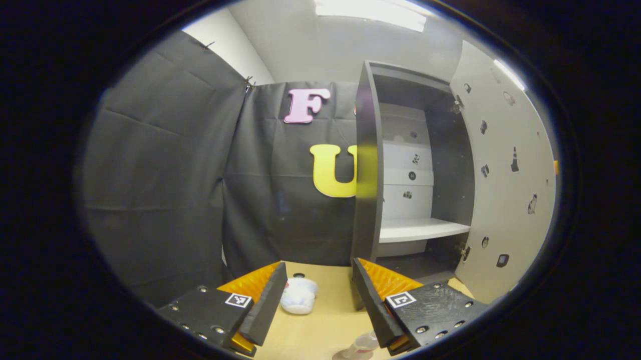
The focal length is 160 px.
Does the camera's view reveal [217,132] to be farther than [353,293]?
Yes

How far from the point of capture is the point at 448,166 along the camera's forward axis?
1.718ft

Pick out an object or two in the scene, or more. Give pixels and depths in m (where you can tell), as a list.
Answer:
- wooden table (325, 320)
- small dark disc (299, 275): 0.691 m
- clear bottle (359, 346)
- dark cabinet (368, 165): 0.454 m

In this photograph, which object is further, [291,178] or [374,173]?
[291,178]

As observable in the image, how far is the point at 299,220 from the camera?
88.7 centimetres

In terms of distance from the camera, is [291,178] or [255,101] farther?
[255,101]

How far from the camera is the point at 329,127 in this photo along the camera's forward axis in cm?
95.9

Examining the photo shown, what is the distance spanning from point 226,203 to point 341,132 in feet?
2.912

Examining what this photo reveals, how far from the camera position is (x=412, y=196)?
650mm

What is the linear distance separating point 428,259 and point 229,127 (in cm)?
145.2

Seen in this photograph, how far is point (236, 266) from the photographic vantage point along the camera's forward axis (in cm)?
87.7

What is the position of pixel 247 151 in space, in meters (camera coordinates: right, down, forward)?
(-0.463, -0.228, 0.948)

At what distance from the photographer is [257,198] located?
909mm

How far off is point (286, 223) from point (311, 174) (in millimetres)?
356

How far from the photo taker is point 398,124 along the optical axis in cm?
69.7

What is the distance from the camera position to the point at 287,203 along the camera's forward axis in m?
0.901

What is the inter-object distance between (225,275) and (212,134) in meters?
1.089

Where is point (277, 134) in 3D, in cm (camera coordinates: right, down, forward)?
(-27.3, -35.1, 97.5)
